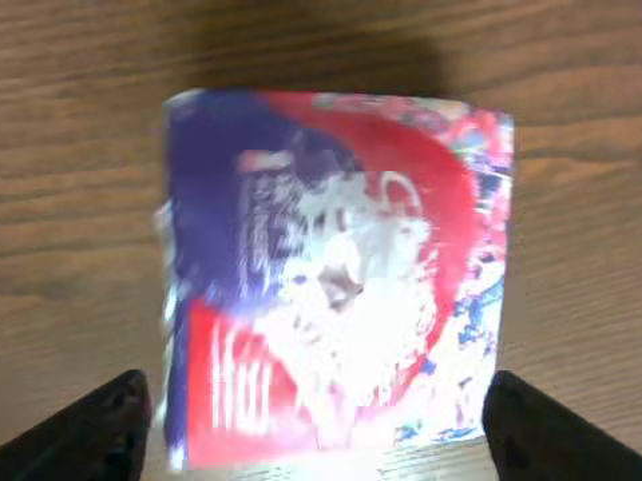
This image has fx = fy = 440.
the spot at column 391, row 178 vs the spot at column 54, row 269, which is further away spot at column 54, row 269
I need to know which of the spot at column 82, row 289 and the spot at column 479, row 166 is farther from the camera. spot at column 82, row 289
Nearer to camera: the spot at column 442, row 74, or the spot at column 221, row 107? spot at column 221, row 107
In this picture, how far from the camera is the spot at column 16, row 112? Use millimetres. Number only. 185
